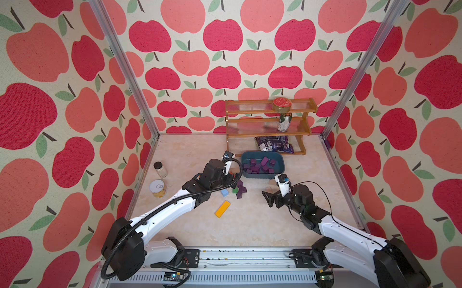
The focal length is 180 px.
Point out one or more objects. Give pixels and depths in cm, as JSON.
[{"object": "glass jar black lid", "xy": [158, 165], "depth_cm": 94.4}, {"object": "yellow long block", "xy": [225, 206], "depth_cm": 90.3}, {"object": "purple snack bag", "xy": [265, 143], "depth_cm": 108.6}, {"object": "small green white bottle", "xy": [285, 120], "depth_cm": 96.0}, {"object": "red lidded tin can", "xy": [283, 105], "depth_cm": 90.5}, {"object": "wooden three-tier shelf", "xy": [252, 126], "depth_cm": 121.1}]
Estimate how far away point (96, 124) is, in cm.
70.7
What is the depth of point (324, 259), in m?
0.648
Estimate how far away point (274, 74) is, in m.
0.966
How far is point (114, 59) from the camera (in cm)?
83.7
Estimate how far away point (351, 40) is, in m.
0.819
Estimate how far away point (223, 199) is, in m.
0.931
